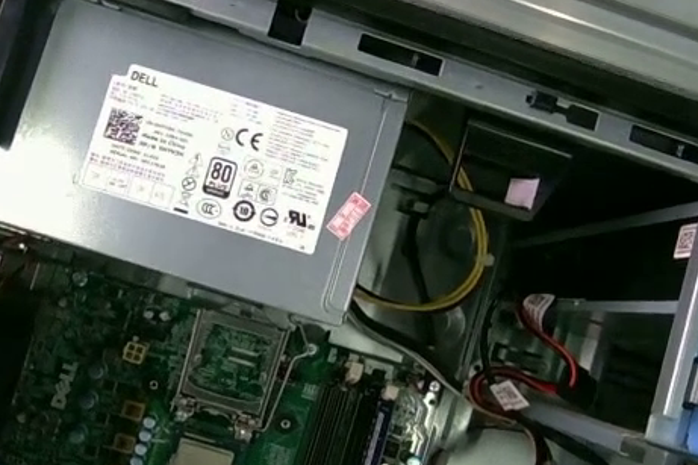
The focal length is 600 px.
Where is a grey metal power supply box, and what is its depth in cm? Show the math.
Location: (200, 155)
Edge pixels: (27, 100), (372, 208)
Apparent size = √((372 - 27)² + (208 - 100)²) = 362 px
True size ≈ 11.6 cm
Depth = focal length · true size / apparent size = 600 · 11.6 / 362 = 19.2 cm
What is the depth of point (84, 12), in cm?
19.0
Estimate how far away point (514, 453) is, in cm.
35.1
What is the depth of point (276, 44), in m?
0.189
